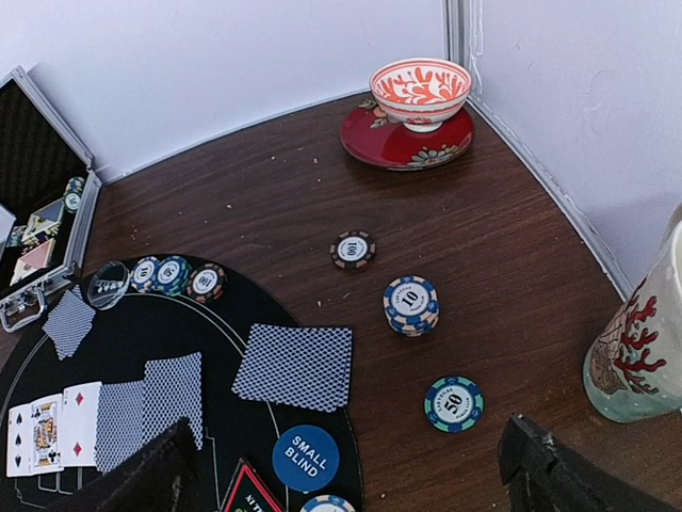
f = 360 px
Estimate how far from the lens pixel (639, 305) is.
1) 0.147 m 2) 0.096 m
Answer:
1)
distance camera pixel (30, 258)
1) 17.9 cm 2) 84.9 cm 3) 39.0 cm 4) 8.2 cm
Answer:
3)
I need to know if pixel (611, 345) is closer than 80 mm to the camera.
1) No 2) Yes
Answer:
1)
